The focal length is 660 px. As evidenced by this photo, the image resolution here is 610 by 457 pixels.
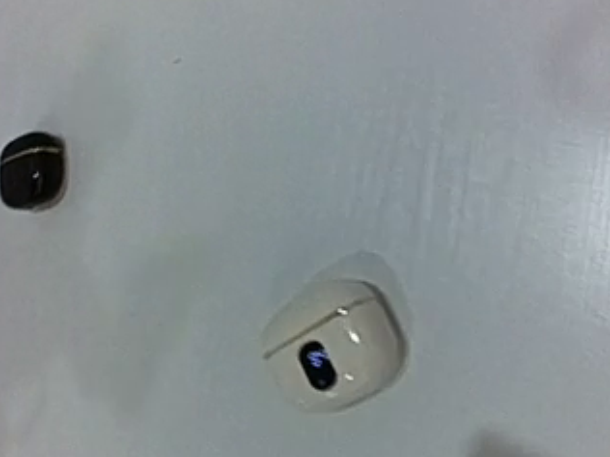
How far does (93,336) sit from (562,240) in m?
0.26

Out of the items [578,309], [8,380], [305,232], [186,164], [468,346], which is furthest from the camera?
[8,380]

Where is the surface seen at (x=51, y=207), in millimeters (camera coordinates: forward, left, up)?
(383, 155, 13)

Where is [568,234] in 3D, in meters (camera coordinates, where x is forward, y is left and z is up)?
(0.216, -0.091, -0.002)

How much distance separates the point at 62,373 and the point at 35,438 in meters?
0.06

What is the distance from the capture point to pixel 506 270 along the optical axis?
0.23 metres

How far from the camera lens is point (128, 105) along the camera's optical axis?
347 millimetres

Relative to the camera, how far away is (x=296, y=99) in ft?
0.93

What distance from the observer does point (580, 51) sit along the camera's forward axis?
21.6cm

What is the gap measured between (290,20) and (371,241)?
10.8 cm

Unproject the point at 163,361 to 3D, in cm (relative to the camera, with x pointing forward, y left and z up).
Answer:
(32.1, 7.1, -6.7)

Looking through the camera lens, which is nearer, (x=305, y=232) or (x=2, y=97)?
(x=305, y=232)

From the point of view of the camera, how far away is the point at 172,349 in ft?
1.04

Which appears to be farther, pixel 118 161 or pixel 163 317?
pixel 118 161

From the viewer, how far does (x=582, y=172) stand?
0.21 m

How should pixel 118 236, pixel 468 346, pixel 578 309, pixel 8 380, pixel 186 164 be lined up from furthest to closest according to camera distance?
1. pixel 8 380
2. pixel 118 236
3. pixel 186 164
4. pixel 468 346
5. pixel 578 309

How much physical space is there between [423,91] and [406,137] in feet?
0.06

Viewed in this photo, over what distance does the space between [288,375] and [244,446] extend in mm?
61

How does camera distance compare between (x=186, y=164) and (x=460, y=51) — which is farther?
(x=186, y=164)

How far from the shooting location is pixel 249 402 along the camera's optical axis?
289mm

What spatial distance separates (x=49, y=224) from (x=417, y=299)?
0.24 m

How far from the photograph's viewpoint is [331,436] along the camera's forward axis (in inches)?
10.42

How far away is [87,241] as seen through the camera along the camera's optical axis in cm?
35.9
